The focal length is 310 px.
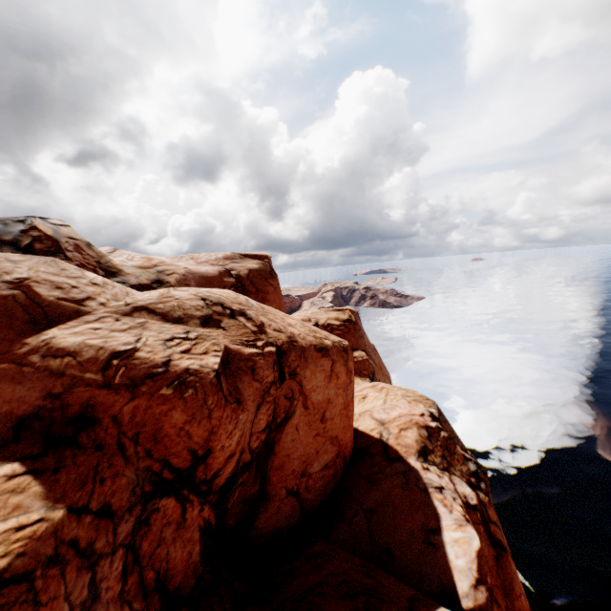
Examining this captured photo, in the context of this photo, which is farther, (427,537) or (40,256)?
(427,537)

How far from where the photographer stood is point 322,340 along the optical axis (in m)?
18.7

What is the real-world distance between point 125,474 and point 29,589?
283cm

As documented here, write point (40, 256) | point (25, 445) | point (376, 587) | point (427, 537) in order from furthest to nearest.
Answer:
point (427, 537), point (40, 256), point (376, 587), point (25, 445)

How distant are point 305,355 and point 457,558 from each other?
1130 centimetres

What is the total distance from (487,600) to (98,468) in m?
15.8

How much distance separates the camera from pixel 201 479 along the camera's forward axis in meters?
10.5

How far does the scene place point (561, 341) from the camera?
75.0 meters

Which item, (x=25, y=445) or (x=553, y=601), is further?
(x=553, y=601)

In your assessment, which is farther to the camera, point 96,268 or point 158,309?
point 96,268

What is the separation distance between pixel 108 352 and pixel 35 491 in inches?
159

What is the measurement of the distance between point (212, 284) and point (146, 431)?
1207 centimetres

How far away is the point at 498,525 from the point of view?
17.7 metres

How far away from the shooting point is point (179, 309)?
13812 millimetres

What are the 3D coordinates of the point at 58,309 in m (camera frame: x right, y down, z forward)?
(-9.01, 0.16, 11.16)

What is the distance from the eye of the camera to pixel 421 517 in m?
15.5

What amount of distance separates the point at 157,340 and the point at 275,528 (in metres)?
11.1

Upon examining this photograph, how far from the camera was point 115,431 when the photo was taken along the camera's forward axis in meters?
9.35

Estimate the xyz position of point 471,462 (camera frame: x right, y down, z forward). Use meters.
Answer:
(10.77, 10.21, 19.86)

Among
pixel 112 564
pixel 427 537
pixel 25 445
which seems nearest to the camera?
pixel 112 564

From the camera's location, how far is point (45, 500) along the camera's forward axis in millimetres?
7418

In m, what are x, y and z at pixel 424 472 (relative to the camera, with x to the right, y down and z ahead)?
(6.95, 9.75, 17.88)

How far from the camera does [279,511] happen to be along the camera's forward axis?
49.3ft
